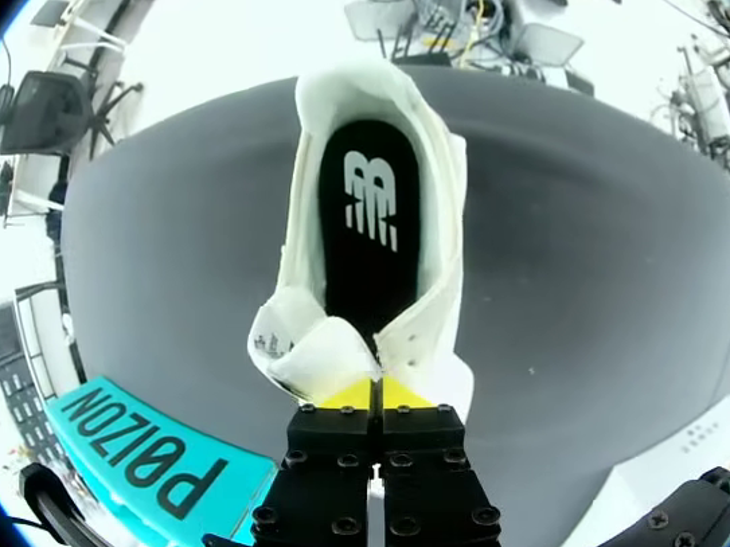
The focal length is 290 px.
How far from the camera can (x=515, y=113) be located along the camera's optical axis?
0.577 ft

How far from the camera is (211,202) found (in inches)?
9.14

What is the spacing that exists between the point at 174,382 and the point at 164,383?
0.083ft

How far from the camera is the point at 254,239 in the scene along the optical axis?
0.228 m

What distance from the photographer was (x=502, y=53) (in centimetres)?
67.1

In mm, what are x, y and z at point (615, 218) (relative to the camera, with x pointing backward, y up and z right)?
(-169, 47, 213)

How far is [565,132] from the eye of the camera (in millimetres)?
169

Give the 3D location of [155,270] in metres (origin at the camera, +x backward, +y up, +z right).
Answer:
(-0.259, 0.003, -0.239)

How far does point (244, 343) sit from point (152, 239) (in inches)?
6.45

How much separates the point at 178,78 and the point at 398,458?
5.914ft

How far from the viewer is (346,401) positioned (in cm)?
9.9

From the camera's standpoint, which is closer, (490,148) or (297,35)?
(490,148)

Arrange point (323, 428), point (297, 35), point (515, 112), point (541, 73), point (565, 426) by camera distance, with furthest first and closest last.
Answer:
point (297, 35) → point (541, 73) → point (565, 426) → point (515, 112) → point (323, 428)

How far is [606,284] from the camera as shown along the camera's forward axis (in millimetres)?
178

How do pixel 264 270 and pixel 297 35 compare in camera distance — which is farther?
pixel 297 35

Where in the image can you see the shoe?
(440,230)

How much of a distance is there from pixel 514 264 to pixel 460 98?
0.448 feet

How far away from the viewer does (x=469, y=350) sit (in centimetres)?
20.8
